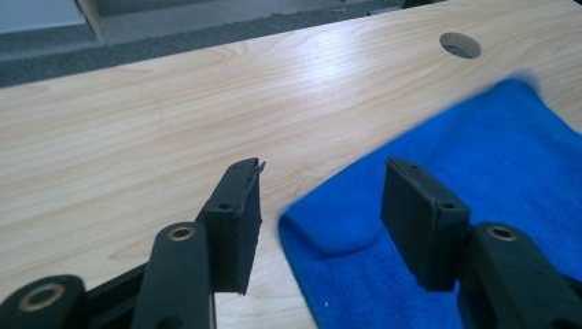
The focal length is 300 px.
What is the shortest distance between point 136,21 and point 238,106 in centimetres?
129.2

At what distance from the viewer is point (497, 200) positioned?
9.02 inches

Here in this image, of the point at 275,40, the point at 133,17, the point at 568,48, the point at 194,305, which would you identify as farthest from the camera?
the point at 133,17

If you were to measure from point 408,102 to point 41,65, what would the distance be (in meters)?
1.322

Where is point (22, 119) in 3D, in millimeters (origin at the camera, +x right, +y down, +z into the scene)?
(-215, -36, 236)

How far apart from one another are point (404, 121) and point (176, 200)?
0.668 feet

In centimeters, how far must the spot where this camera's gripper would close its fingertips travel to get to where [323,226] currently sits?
9.9

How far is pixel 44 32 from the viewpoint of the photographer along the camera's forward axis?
108.6cm

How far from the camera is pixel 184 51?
1.177 meters

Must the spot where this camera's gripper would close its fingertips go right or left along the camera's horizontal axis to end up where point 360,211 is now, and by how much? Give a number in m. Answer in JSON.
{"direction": "right", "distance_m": 0.039}

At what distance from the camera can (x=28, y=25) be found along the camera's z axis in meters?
1.055

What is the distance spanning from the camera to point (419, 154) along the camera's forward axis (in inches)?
9.79

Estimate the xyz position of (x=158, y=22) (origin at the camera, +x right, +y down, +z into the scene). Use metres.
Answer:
(-0.568, -0.607, 1.262)

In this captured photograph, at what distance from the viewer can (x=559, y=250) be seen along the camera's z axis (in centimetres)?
21.1

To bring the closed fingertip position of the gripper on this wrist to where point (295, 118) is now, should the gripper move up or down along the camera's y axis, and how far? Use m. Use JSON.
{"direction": "up", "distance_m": 0.048}

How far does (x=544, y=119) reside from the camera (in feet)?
0.931

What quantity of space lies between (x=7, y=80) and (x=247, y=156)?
1.260 meters

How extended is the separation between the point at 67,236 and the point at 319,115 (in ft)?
0.672

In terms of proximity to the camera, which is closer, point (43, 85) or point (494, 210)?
point (494, 210)

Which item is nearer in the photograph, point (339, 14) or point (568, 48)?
point (568, 48)

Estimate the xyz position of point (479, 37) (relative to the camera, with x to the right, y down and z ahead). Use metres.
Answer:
(0.227, -0.154, 0.357)

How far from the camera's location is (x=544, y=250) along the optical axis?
8.28 inches

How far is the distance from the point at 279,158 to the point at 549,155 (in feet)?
0.779

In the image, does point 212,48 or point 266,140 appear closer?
point 266,140

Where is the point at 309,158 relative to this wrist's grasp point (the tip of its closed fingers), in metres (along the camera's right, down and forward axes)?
(0.005, -0.012, 0.126)

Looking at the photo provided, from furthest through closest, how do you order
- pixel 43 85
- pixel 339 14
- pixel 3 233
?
pixel 339 14, pixel 43 85, pixel 3 233

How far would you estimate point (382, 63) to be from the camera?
0.314m
